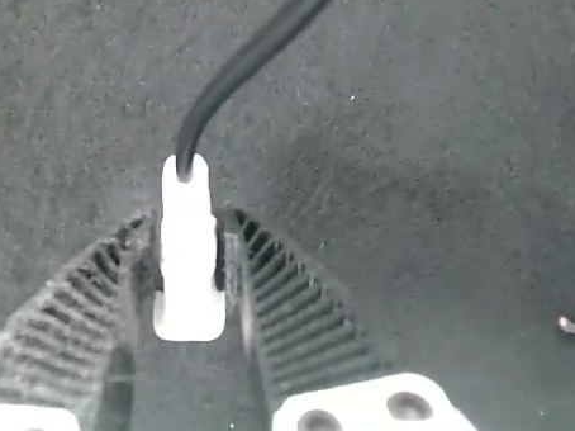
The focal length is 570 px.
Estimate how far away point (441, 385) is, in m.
0.169
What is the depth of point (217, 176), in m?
0.167
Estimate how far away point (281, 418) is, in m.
0.076
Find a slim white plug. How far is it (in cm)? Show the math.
Position in the image: (186, 271)
Endpoints: (160, 248), (217, 248)
Apparent size = 217 - 160 = 57 px
Real size ≈ 1.2 cm
Distance = focal length · real size / apparent size = 570 · 1.2 / 57 = 12.0 cm
